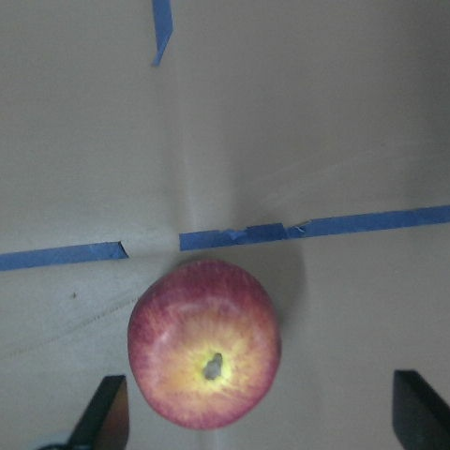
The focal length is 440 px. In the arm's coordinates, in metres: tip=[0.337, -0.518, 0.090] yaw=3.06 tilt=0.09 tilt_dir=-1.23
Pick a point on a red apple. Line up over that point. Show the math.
Red apple: pixel (205, 342)
Where the gripper would land: (254, 354)
Gap right in the picture ~ -0.022 m
Gap up in the picture ~ 0.006 m
Picture right, in the arm's axes = (cos(yaw), sin(yaw)) = (cos(3.06), sin(3.06)) = (-0.997, 0.082)
Picture up, in the arm's axes = (-sin(yaw), cos(yaw)) = (-0.082, -0.997)
Move = gap right * picture right + gap up * picture up = -0.022 * (-0.997, 0.082) + 0.006 * (-0.082, -0.997) = (0.021, -0.008) m
Goal = tip + move = (0.337, -0.518) + (0.021, -0.008) = (0.358, -0.526) m
Distance to move = sqrt(0.021**2 + (-0.008)**2) = 0.022 m
Lined up before moving (within 0.02 m)? 0.022 >= 0.02, so no
